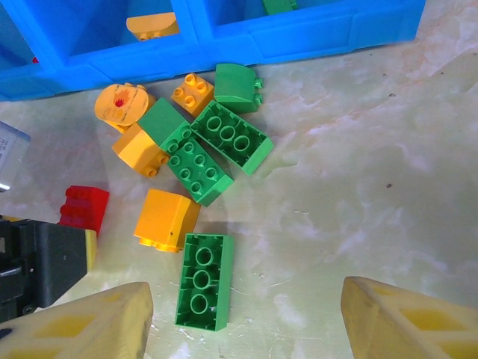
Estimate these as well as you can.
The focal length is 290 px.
Measured from the gripper's fingertips, the closer of the green lego seen at (206, 276) and the orange block seen at (195, 93) is the green lego.
the on-screen vertical direction for getting the green brick seen at (191, 164) to the orange block seen at (195, 93) is up
To line up with the green brick seen at (191, 164), the gripper should sidestep left.
